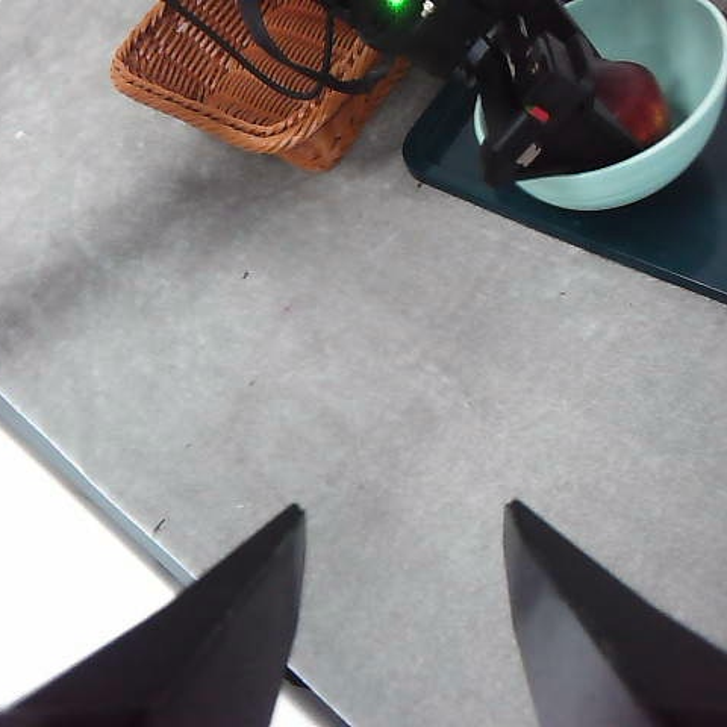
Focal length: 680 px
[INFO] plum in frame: yes
